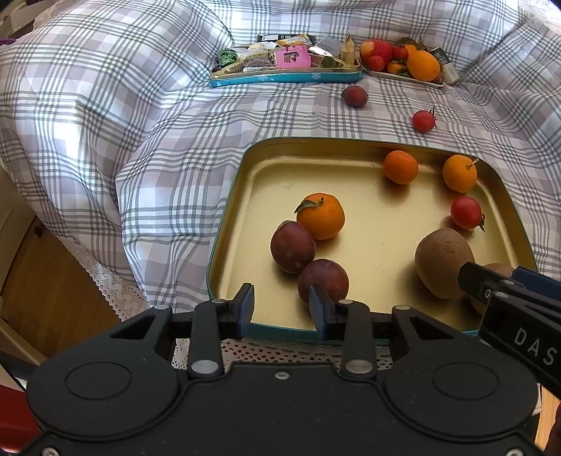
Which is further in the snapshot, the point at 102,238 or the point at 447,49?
the point at 447,49

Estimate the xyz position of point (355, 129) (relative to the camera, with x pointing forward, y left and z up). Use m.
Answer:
(0.339, -0.102, 0.139)

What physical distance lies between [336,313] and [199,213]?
22.2 cm

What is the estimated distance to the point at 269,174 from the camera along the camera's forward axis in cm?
28.8

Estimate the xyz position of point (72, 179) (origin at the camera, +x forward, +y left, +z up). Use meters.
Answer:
(0.309, 0.332, 0.079)

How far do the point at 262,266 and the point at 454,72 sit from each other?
0.632 m

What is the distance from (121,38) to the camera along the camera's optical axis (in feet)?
0.992

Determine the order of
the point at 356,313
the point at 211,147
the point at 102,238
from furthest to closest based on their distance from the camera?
the point at 102,238 > the point at 211,147 > the point at 356,313

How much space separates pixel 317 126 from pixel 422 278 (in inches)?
9.84

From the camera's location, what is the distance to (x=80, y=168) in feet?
0.946

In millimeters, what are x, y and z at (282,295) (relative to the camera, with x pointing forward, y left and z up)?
(208, 1, -54)

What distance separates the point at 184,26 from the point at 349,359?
0.635 meters

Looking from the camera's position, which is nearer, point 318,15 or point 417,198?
point 417,198

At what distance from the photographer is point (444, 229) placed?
0.188 m

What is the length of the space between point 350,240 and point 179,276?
17.5 cm

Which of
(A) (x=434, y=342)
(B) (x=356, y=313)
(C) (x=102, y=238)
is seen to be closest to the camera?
(A) (x=434, y=342)

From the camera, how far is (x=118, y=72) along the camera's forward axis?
30.6 cm

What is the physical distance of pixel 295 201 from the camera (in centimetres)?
26.5

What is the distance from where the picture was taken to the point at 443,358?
0.056 m

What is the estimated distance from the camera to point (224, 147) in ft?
1.098

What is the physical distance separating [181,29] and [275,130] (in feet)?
1.178

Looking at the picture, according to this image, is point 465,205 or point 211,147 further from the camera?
point 211,147

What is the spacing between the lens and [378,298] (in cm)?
20.2
